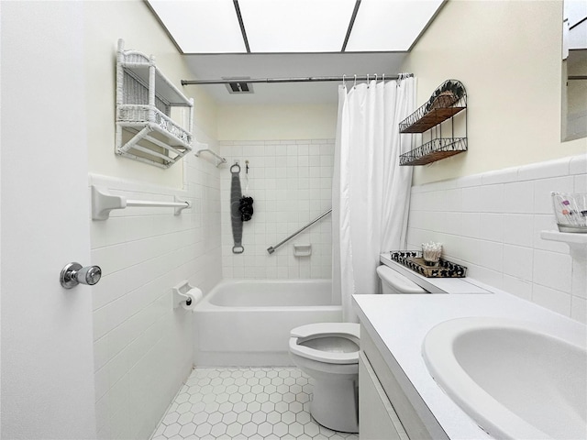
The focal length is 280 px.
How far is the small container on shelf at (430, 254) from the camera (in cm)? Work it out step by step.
Edge pixels: (432, 242), (432, 265)
True span: about 12.2 cm
Span in pixels = 265 - 242 = 23 px
Depth = focal length * true span / span in pixels = 280 * 12.2 / 23 = 148.5 cm
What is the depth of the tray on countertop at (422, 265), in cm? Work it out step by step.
Edge pixels: (390, 255), (465, 276)
True span: about 37.1 cm
Span in pixels = sqrt((465 - 390)^2 + (276 - 255)^2) = 78 px
Depth = focal length * true span / span in pixels = 280 * 37.1 / 78 = 133.2 cm
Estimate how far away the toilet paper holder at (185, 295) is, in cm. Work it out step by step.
Edge pixels: (172, 295), (203, 295)
True span: about 18.4 cm
Span in pixels = 203 - 172 = 31 px
Depth = focal length * true span / span in pixels = 280 * 18.4 / 31 = 166.2 cm
